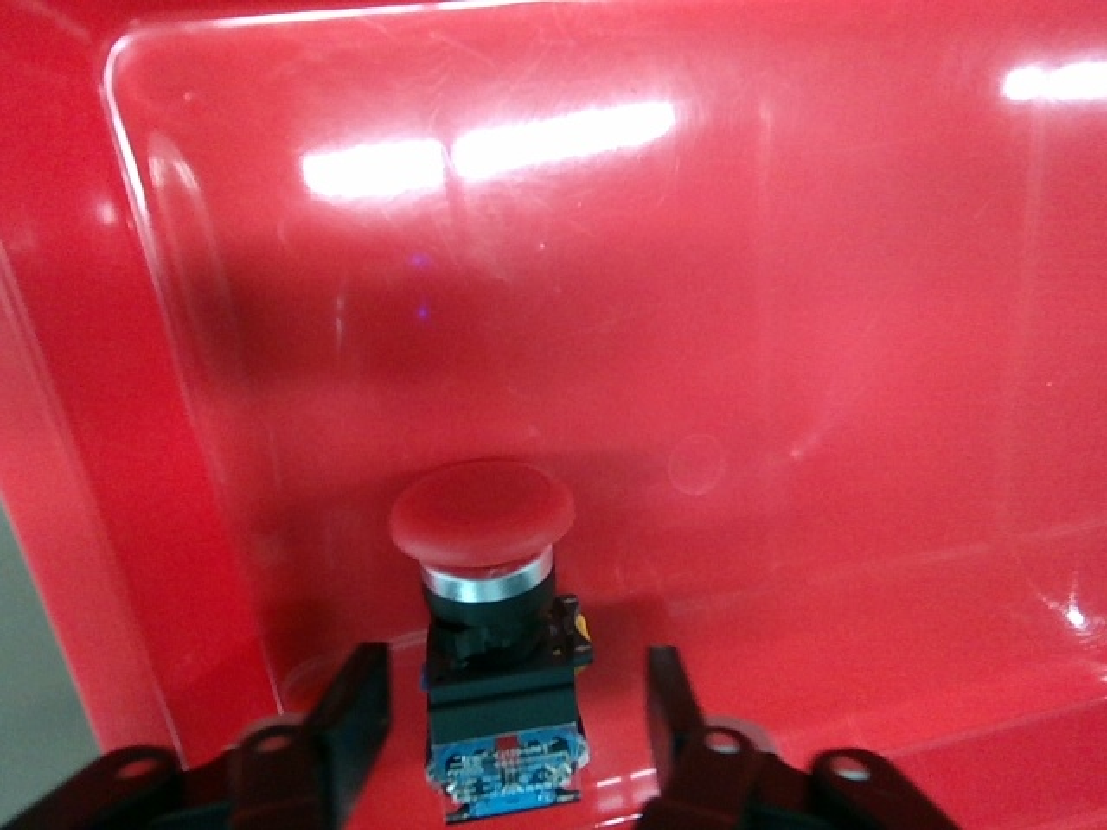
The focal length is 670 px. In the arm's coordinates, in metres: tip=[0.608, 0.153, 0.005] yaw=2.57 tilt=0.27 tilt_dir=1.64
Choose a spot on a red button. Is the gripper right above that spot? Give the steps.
Red button: at (502, 644)
Spot straight below the gripper: (516, 676)
Gap right in the picture ≈ -0.004 m
Gap up in the picture ≈ 0.023 m
Picture right, in the arm's axes = (cos(yaw), sin(yaw)) = (cos(2.57), sin(2.57)) = (-0.841, 0.541)
Picture up, in the arm's axes = (-sin(yaw), cos(yaw)) = (-0.541, -0.841)
Move = gap right · picture right + gap up · picture up = -0.004 · (-0.841, 0.541) + 0.023 · (-0.541, -0.841) = (-0.009, -0.022) m
Target = tip + move = (0.608, 0.153) + (-0.009, -0.022) = (0.599, 0.131) m
Length of the move = √((-0.009)² + (-0.022)²) = 0.024 m
Lined up (within 0.02 m)? 0.024 ≥ 0.02, so no
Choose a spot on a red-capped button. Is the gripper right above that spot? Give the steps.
Red-capped button: at (492, 590)
Spot straight below the gripper: (516, 676)
Gap right in the picture ≈ -0.006 m
Gap up in the picture ≈ 0.038 m
Picture right, in the arm's axes = (cos(yaw), sin(yaw)) = (cos(2.57), sin(2.57)) = (-0.841, 0.541)
Picture up, in the arm's axes = (-sin(yaw), cos(yaw)) = (-0.541, -0.841)
Move = gap right · picture right + gap up · picture up = -0.006 · (-0.841, 0.541) + 0.038 · (-0.541, -0.841) = (-0.016, -0.035) m
Target = tip + move = (0.608, 0.153) + (-0.016, -0.035) = (0.592, 0.118) m
Length of the move = √((-0.016)² + (-0.035)²) = 0.038 m
Lined up (within 0.02 m)? 0.038 ≥ 0.02, so no
